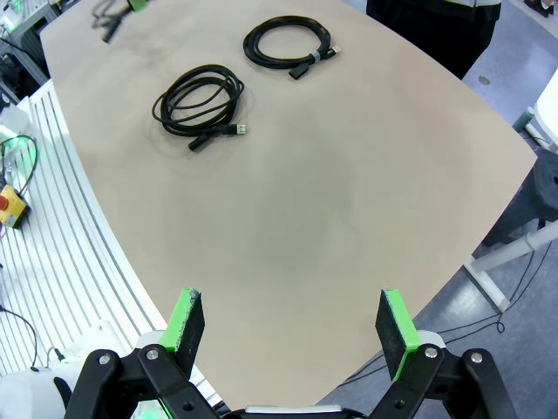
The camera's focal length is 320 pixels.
dist the point at (459,256) to the point at (120,35), in metres? Format: JSON Answer: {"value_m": 0.789}
Okay, how far behind the point at (309,160) does the point at (119,298) sit, in metres? Format: JSON Answer: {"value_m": 0.101}
Please estimate how far the point at (79,111) lies from the point at (309,160). Measure in metres. Format: JSON Answer: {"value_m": 0.455}
What's the range from the camera to the point at (241,149), in metres? Format: JSON Answer: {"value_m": 0.435}
